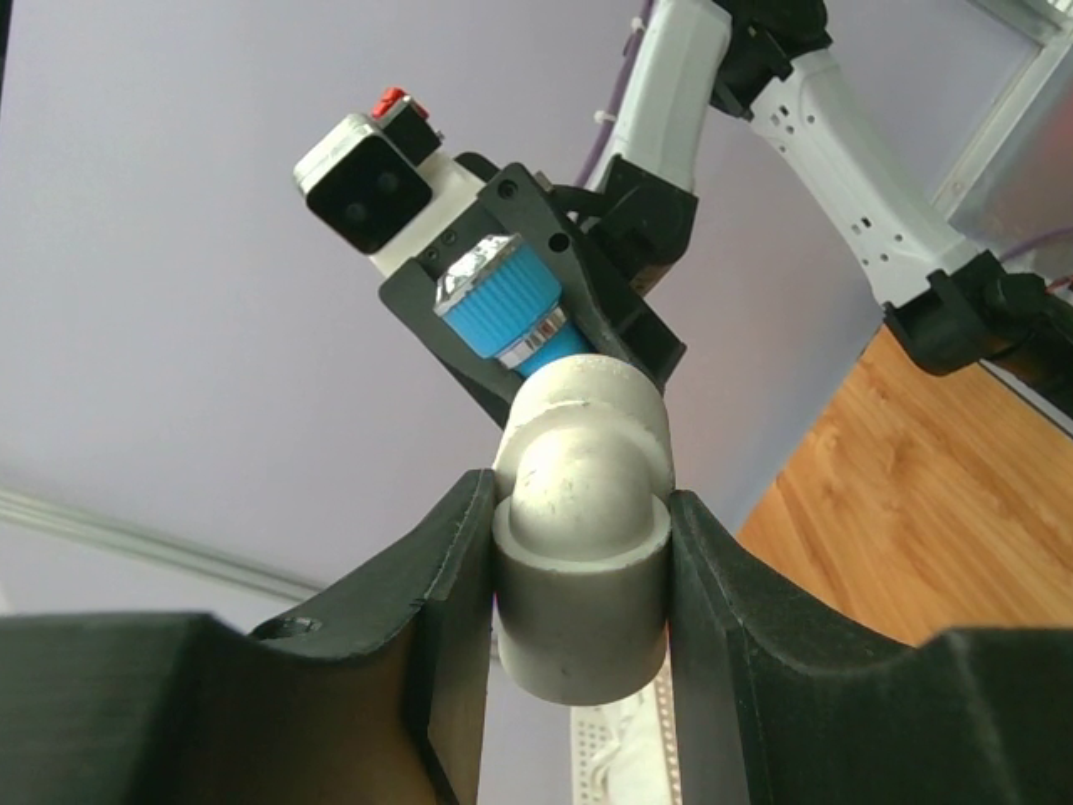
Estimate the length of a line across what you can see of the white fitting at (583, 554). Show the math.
Actual size ≈ 6.9 cm
Opposite edges: (583, 356), (583, 705)
Size in pixels = 705 - 356 = 349 px
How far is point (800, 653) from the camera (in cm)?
6.8
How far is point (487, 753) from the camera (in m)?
0.965
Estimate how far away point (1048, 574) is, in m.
0.523
